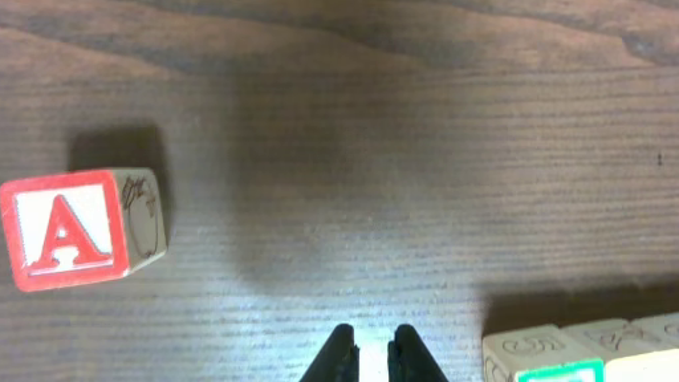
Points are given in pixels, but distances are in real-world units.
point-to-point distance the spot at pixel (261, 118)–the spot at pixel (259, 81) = 1.3 cm
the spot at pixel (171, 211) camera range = 15.2 cm
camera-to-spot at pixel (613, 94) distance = 15.7 cm
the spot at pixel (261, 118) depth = 15.2 cm
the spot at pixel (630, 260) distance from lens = 16.1 cm
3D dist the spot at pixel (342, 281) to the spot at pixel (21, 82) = 12.6 cm
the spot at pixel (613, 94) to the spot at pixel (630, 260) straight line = 6.5 cm
